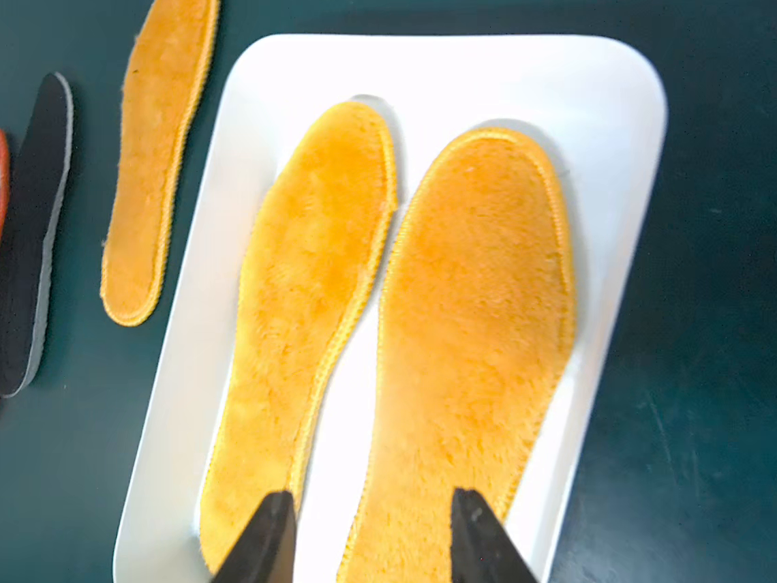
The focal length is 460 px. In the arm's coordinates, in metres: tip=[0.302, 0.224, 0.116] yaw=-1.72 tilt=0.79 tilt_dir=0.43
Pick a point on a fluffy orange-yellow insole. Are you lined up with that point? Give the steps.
Fluffy orange-yellow insole: pixel (476, 311)
Spot straight below the gripper: (486, 449)
Offset right in the picture ≈ -0.001 m
Offset up in the picture ≈ 0.049 m
Picture right, in the arm's axes = (cos(yaw), sin(yaw)) = (cos(-1.72), sin(-1.72)) = (-0.149, -0.989)
Picture up, in the arm's axes = (-sin(yaw), cos(yaw)) = (0.989, -0.149)
Move = offset right × picture right + offset up × picture up = -0.001 × (-0.149, -0.989) + 0.049 × (0.989, -0.149) = (0.049, -0.006) m
Goal = tip + move = (0.302, 0.224) + (0.049, -0.006) = (0.351, 0.218) m
Distance to move = √(0.049² + (-0.006)²) = 0.049 m
Lined up (within 0.02 m)? 0.049 ≥ 0.02, so no
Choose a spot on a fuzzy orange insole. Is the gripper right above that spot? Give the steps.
Fuzzy orange insole: pixel (176, 41)
Spot straight below the gripper: (486, 449)
Offset right in the picture ≈ -0.193 m
Offset up in the picture ≈ 0.218 m
Picture right, in the arm's axes = (cos(yaw), sin(yaw)) = (cos(-1.72), sin(-1.72)) = (-0.149, -0.989)
Picture up, in the arm's axes = (-sin(yaw), cos(yaw)) = (0.989, -0.149)
Move = offset right × picture right + offset up × picture up = -0.193 × (-0.149, -0.989) + 0.218 × (0.989, -0.149) = (0.244, 0.158) m
Goal = tip + move = (0.302, 0.224) + (0.244, 0.158) = (0.546, 0.382) m
Distance to move = √(0.244² + 0.158²) = 0.291 m
Lined up (within 0.02 m)? 0.291 ≥ 0.02, so no
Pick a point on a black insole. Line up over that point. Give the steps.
Black insole: pixel (39, 168)
Spot straight below the gripper: (486, 449)
Offset right in the picture ≈ -0.351 m
Offset up in the picture ≈ 0.166 m
Picture right, in the arm's axes = (cos(yaw), sin(yaw)) = (cos(-1.72), sin(-1.72)) = (-0.149, -0.989)
Picture up, in the arm's axes = (-sin(yaw), cos(yaw)) = (0.989, -0.149)
Move = offset right × picture right + offset up × picture up = -0.351 × (-0.149, -0.989) + 0.166 × (0.989, -0.149) = (0.216, 0.322) m
Goal = tip + move = (0.302, 0.224) + (0.216, 0.322) = (0.518, 0.546) m
Distance to move = √(0.216² + 0.322²) = 0.388 m
Lined up before moving (within 0.02 m)? 0.388 ≥ 0.02, so no
